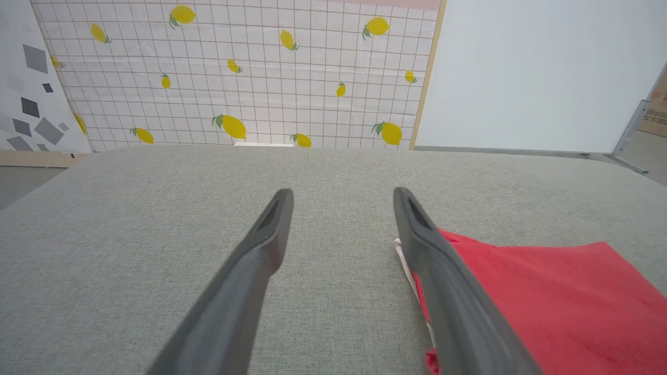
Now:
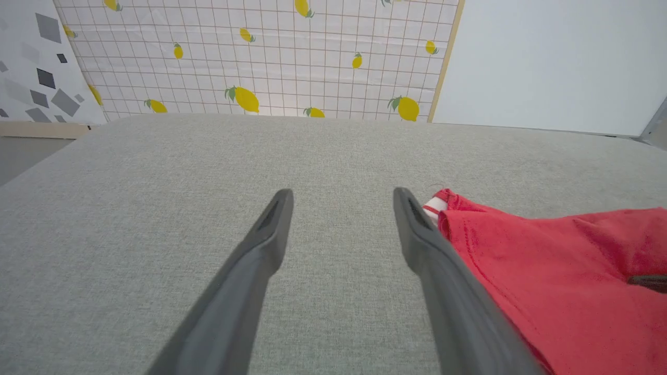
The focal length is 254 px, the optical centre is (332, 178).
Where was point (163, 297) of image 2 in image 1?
[146, 338]
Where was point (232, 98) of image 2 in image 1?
[219, 125]
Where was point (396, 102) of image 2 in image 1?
[379, 128]
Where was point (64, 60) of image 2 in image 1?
[50, 90]
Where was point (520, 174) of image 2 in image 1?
[493, 200]
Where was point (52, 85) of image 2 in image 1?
[36, 114]
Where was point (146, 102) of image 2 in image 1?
[132, 130]
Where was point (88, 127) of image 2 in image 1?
[72, 155]
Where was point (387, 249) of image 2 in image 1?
[366, 281]
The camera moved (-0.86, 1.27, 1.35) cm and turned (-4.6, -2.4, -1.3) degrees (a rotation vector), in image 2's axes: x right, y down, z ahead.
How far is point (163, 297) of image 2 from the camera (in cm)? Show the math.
Same point in image 1: (146, 338)
Lens distortion: too large to triangulate
Depth by eye ≈ 17.3 cm
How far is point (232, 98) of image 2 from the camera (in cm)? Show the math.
Same point in image 1: (219, 125)
Lens distortion: small
With the camera's turn undone = (219, 125) rotated by (4.6, 2.4, 1.3) degrees = (231, 102)
Shift in y = 102 - 98 = 4 px, too small to triangulate
Depth by eye ≈ 92.4 cm
